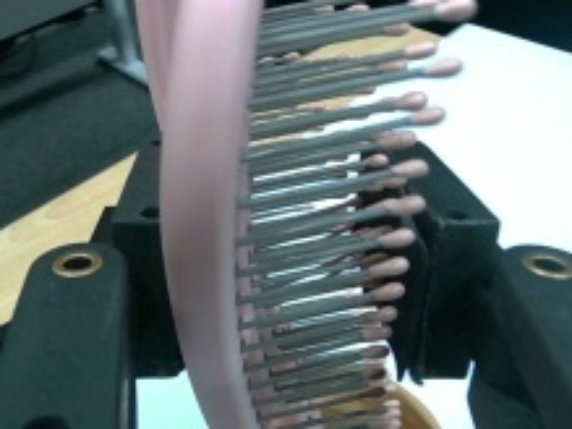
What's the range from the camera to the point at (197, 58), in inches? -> 2.3in
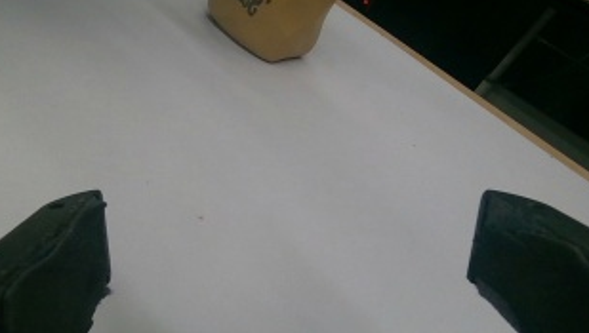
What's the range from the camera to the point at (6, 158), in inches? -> 5.7in
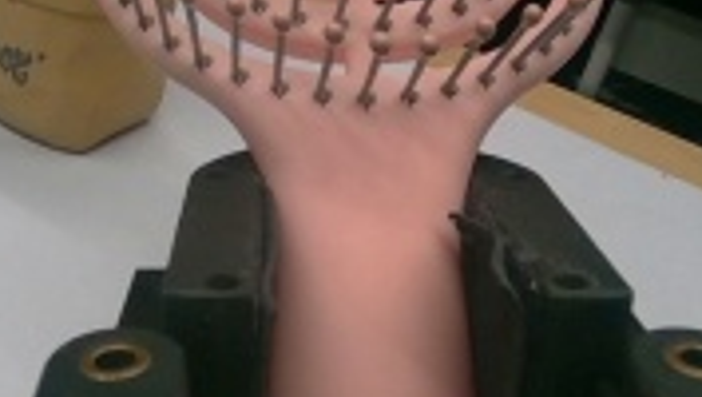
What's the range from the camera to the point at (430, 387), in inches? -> 3.3in
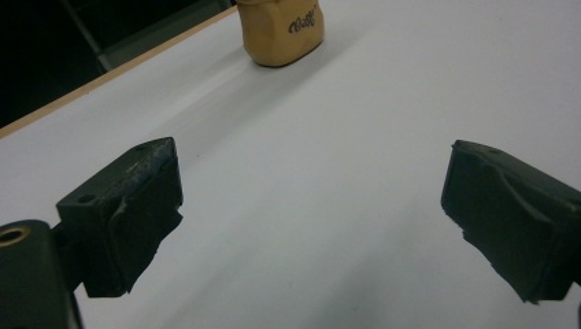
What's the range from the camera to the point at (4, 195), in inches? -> 9.5in
